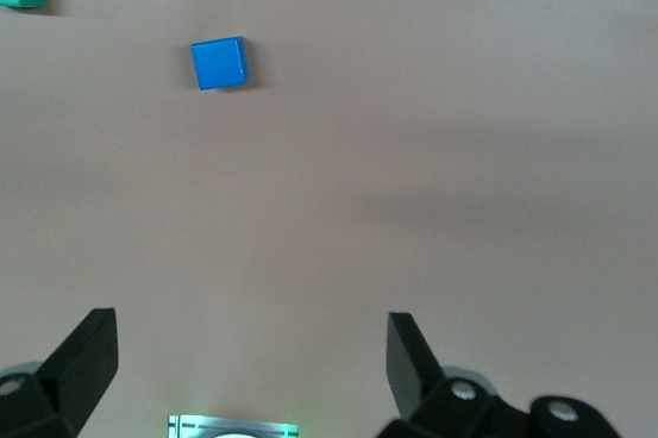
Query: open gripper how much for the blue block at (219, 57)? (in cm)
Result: About 5.3 cm
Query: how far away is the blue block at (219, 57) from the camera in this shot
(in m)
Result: About 0.482 m
